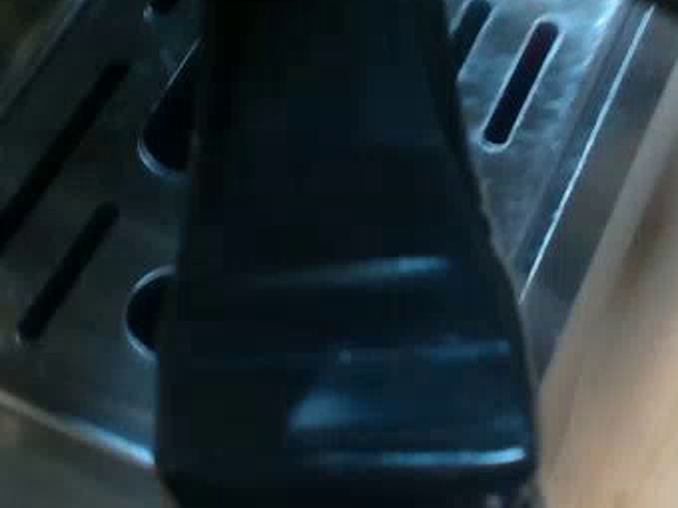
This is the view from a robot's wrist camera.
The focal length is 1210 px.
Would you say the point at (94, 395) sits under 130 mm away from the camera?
No.

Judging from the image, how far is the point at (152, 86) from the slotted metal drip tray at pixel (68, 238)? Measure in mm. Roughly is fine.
Around 39 mm, point to point.

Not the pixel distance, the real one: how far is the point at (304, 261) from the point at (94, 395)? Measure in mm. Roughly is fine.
Straight line: 135 mm.

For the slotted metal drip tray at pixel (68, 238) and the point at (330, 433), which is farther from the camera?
Looks like the slotted metal drip tray at pixel (68, 238).

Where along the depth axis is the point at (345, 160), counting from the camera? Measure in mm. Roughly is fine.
Roughly 93 mm.

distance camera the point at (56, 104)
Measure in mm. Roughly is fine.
Approximately 244 mm.

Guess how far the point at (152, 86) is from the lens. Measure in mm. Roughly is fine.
The depth is 247 mm.

